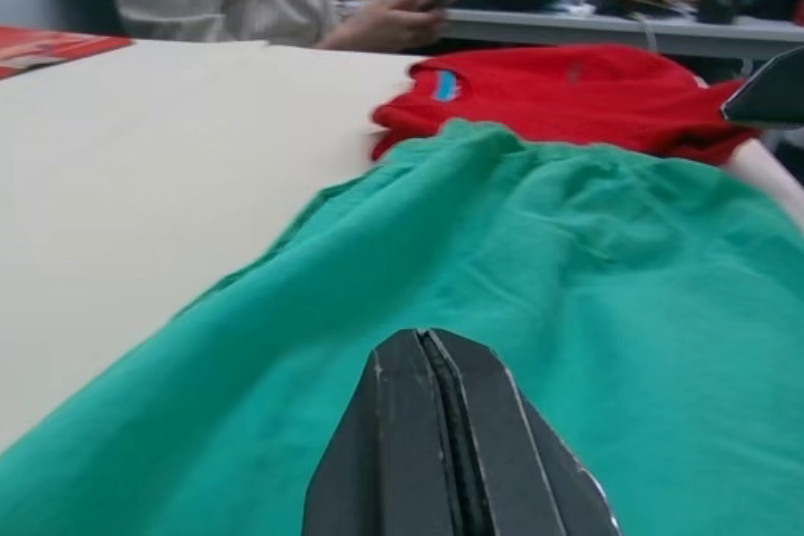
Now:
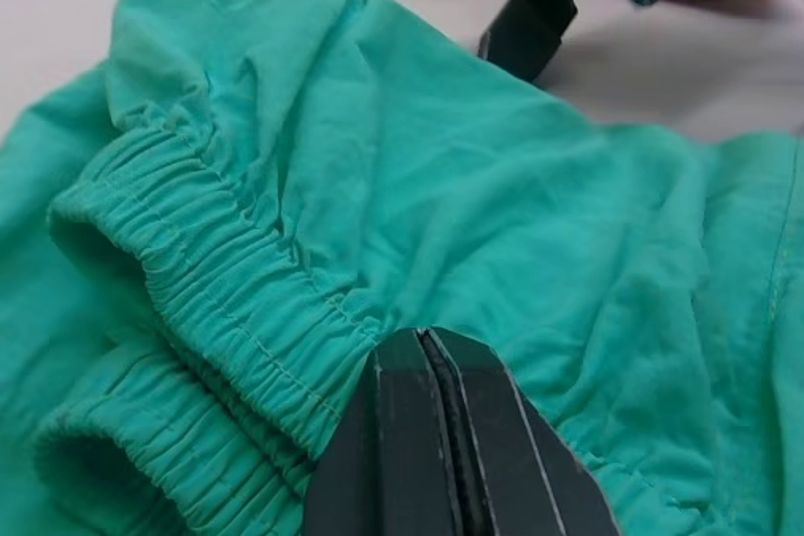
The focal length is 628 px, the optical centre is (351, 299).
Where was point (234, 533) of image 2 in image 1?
out of view
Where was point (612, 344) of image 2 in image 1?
out of view
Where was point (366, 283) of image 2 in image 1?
out of view
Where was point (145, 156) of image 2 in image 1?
out of view
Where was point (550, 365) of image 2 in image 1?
out of view
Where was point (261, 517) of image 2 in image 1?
out of view
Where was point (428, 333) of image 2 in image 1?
on the gripper
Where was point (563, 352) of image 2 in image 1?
out of view
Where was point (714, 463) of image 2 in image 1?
out of view
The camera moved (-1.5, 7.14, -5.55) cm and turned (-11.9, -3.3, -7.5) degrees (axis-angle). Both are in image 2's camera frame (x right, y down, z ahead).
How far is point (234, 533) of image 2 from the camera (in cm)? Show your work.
In image 1: out of view, so can't triangulate
Estimated depth ≈ 8.2 cm
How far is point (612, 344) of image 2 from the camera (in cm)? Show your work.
In image 1: out of view, so can't triangulate
Estimated depth ≈ 10.6 cm
